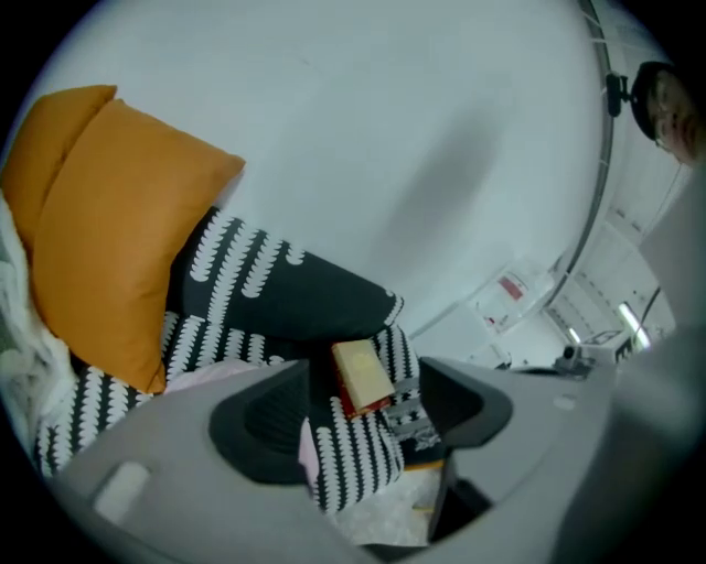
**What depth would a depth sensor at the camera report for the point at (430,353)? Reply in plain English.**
Roughly 94.3cm.

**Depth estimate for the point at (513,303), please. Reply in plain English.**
71.4cm from the camera.

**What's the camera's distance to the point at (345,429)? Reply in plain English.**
The camera is 42.8cm from the point at (345,429).

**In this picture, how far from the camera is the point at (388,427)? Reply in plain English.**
49.5cm.

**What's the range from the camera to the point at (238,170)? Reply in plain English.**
The depth is 26.0cm.

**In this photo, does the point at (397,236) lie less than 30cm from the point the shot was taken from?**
no

